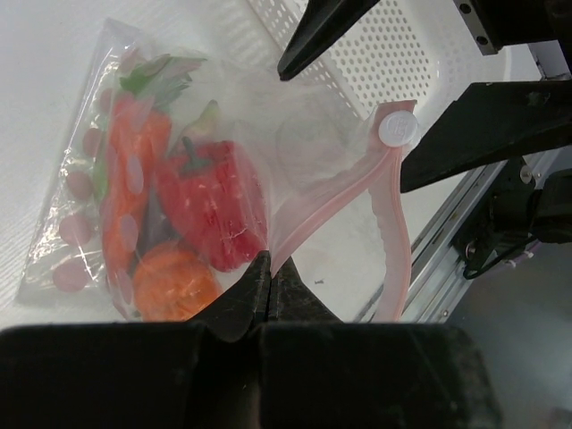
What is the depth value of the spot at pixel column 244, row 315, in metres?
0.081m
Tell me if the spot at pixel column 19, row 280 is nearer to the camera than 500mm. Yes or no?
yes
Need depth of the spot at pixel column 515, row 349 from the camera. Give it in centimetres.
57.0cm
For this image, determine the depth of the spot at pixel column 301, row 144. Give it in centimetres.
38.1cm
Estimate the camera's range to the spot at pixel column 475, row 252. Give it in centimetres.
51.3cm
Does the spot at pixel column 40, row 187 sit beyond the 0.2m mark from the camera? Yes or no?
yes
